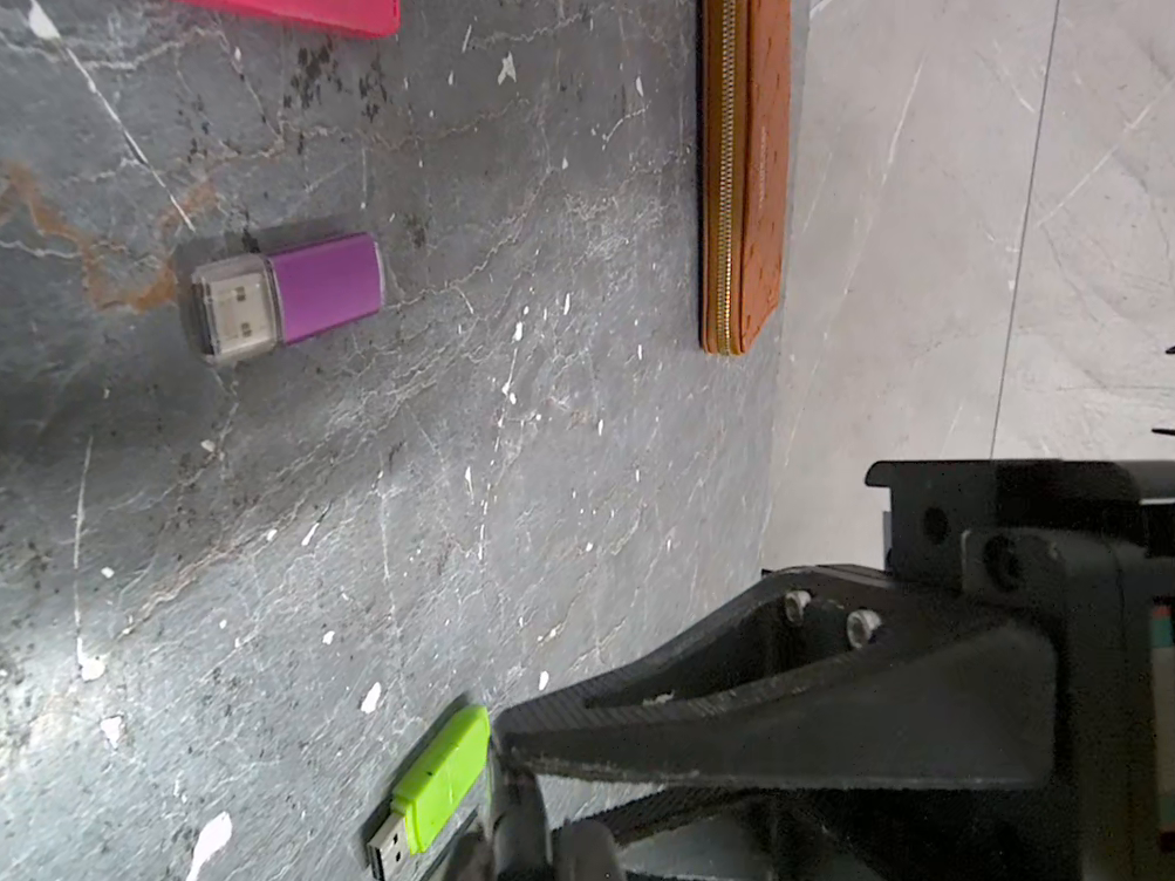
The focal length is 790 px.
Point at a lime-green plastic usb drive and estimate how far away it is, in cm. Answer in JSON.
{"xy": [436, 780], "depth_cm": 22.2}
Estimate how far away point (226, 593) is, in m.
0.155
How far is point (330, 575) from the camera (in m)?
0.183
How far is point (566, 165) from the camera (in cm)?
26.8
